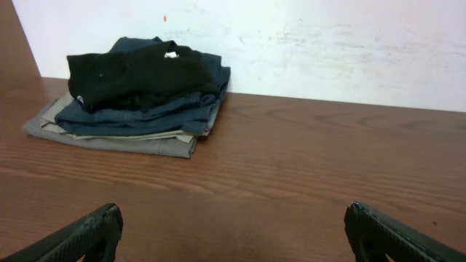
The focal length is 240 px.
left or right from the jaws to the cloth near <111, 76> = left
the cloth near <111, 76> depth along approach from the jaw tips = 31.5 centimetres
